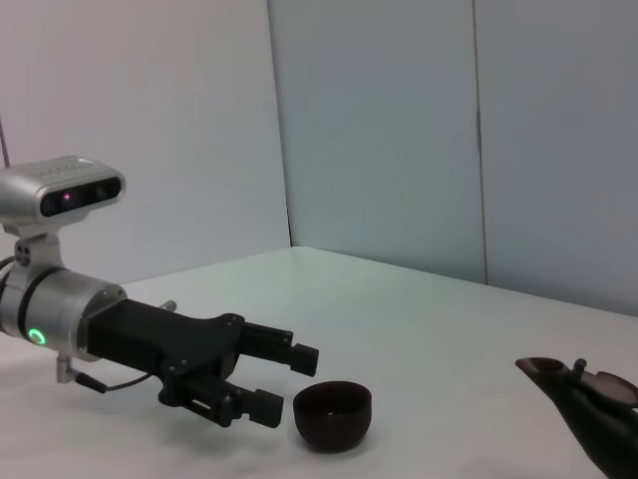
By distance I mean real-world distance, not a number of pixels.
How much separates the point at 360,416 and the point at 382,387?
9.0cm

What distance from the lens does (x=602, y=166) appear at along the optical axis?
0.584 m

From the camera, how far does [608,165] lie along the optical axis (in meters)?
0.579

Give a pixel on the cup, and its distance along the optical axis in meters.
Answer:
(333, 412), 0.407 meters

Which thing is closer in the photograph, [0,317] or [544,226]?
[0,317]

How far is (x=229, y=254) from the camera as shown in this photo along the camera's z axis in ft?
3.122

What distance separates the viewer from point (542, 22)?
0.600m

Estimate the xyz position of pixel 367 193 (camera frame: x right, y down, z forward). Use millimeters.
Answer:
(59, -68, 853)

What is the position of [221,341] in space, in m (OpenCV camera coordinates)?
(-0.066, 0.064, 0.385)

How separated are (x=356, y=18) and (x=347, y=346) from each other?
45.8cm

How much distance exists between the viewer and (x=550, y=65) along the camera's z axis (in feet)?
1.977

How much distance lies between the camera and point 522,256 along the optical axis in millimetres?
680

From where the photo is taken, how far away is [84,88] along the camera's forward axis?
78.8cm

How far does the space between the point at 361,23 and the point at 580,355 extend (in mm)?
504

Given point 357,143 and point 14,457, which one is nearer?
point 14,457

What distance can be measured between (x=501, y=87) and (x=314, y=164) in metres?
0.350

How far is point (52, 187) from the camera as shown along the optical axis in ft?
1.244

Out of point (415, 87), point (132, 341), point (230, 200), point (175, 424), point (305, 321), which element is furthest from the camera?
point (230, 200)
